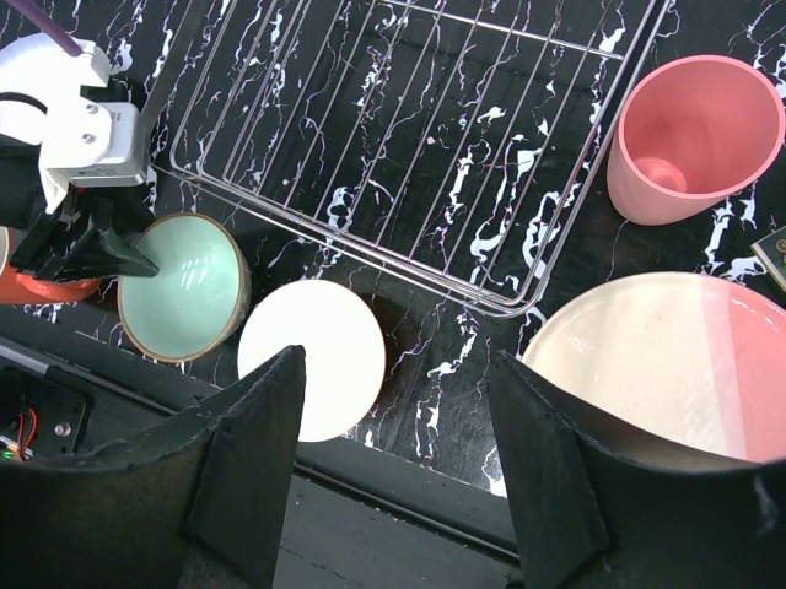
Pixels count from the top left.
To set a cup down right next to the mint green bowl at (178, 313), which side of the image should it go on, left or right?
Left.
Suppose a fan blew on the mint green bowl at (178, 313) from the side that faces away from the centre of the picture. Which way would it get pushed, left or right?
Right.
